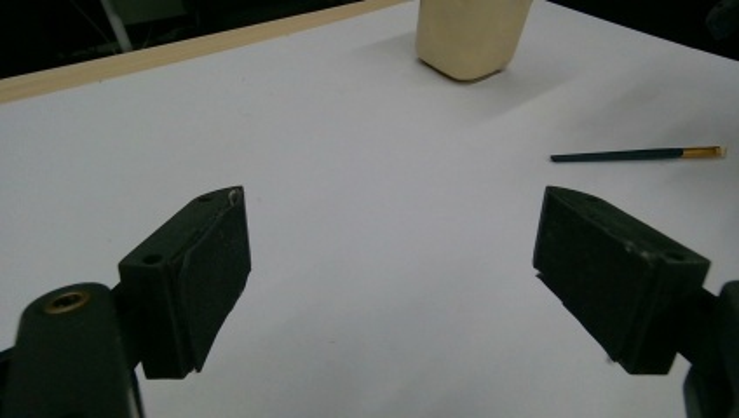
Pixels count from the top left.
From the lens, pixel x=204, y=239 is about 7.8 cm away.
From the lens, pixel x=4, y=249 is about 21.6 cm away.
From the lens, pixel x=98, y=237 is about 22.5 cm away.
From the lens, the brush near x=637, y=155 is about 30.2 cm away.
